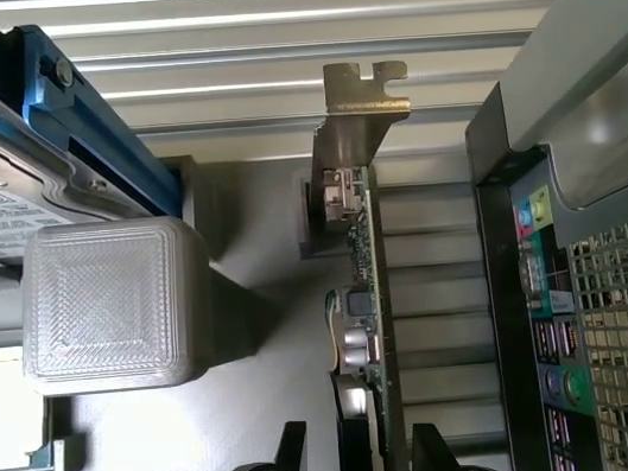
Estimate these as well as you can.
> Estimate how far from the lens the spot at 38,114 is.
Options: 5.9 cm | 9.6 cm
9.6 cm
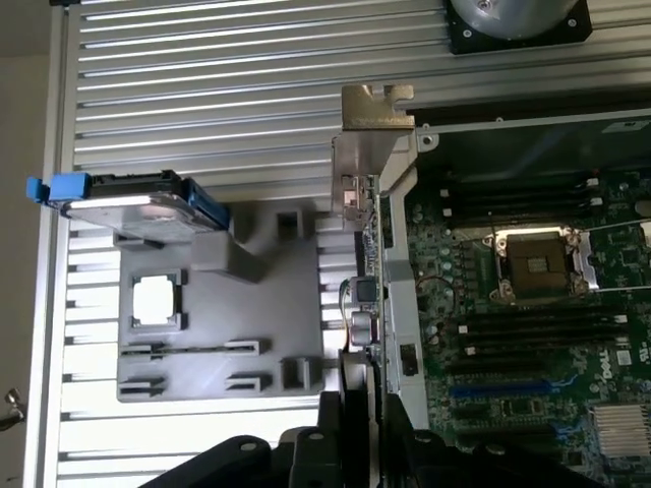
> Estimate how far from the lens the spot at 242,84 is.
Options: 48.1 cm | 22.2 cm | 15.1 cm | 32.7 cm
48.1 cm
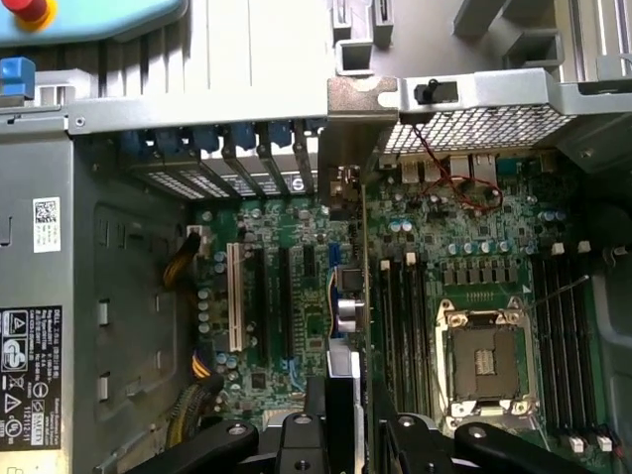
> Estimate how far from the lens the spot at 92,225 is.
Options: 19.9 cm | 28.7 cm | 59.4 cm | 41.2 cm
19.9 cm
